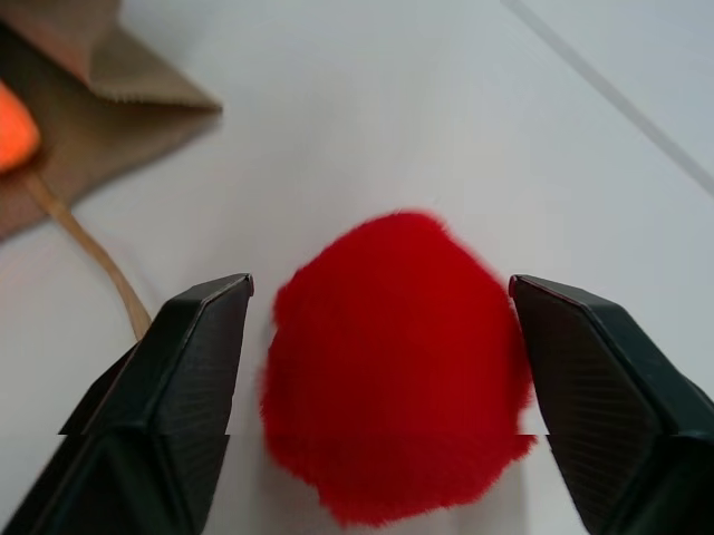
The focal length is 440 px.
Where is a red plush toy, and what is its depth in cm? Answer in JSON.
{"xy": [397, 378], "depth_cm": 8.0}
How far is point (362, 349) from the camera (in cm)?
8.7
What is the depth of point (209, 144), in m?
0.144
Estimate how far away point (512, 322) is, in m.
0.091
